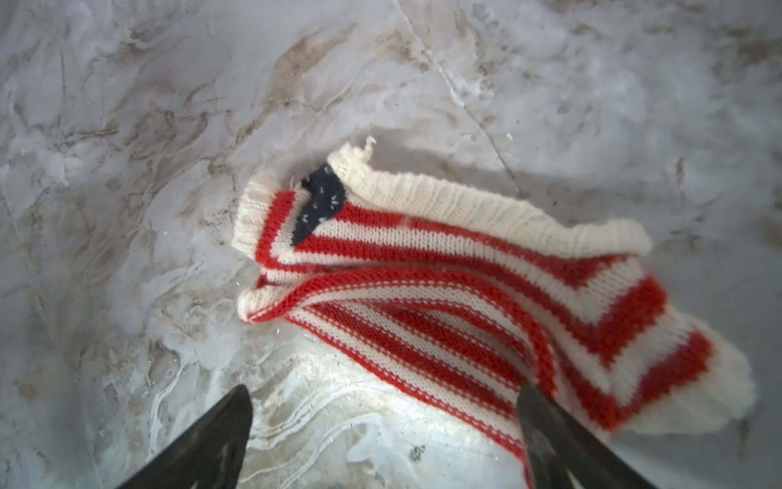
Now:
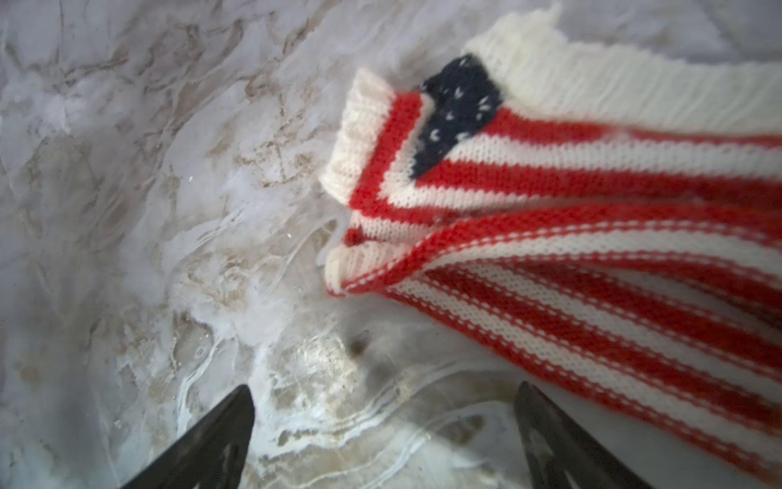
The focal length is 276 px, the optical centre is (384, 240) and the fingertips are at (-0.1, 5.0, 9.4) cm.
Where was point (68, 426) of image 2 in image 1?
[59, 435]
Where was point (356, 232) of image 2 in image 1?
[263, 278]
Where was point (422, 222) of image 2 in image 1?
[305, 273]
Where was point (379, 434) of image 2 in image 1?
[298, 438]
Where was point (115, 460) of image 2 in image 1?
[98, 464]
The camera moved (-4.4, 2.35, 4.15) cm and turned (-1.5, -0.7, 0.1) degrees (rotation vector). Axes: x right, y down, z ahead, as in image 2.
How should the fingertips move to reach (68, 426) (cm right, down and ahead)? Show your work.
In image 1: (59, 435)
Lens distortion: small
With the camera's turn undone = (59, 435) rotated by (1.5, 0.7, -0.1) degrees = (73, 422)
Disparity in x = 73 − 68 = 5 px, too small to triangulate
Estimated depth ≈ 19.8 cm
Right of the camera ≈ -22.7 cm
Down from the camera ≈ 12.5 cm
Offset = (right, down, depth) − fingertips = (-22.7, 12.5, 19.8) − (-0.1, 5.0, 9.4) = (-22.6, 7.5, 10.4) cm
Between the fingers? no
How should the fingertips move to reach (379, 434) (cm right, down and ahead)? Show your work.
In image 1: (298, 438)
Lens distortion: small
With the camera's turn undone = (298, 438) rotated by (1.5, 0.7, -0.1) degrees = (304, 427)
Disparity in x = 304 − 379 = -75 px
Pixels from centre = 304 − 384 = -80 px
Depth = (focal length × move right − pixels from centre × move ahead) ÷ disparity = (276 × (-4.4) − (-80) × 4.15) ÷ (-75) = (-1214.4 − (-332)) ÷ (-75) = -882.4 ÷ (-75) = 11.8 cm
Right of the camera ≈ -0.2 cm
Down from the camera ≈ 7.8 cm
Offset = (right, down, depth) − fingertips = (-0.2, 7.8, 11.8) − (-0.1, 5.0, 9.4) = (-0.1, 2.8, 2.4) cm
Between the fingers? no
